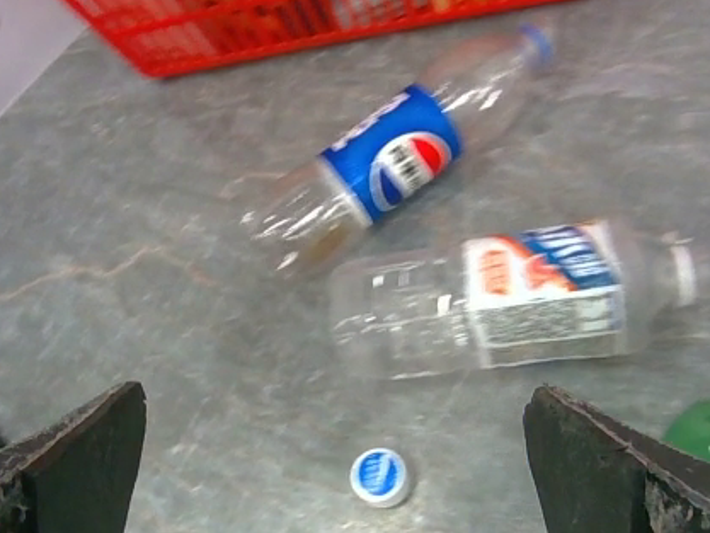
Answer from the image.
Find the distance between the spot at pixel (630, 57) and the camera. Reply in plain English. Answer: That's 45.8 centimeters.
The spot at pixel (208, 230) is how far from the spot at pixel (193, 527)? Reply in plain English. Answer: Estimated: 21.5 centimeters.
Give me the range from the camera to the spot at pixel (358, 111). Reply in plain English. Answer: 51.2 centimeters.
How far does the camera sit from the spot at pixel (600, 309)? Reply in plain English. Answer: Maybe 31.9 centimeters.
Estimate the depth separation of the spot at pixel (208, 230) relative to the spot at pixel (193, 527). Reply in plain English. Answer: Something like 11.0 centimeters.
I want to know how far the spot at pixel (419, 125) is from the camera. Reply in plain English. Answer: 41.3 centimeters.
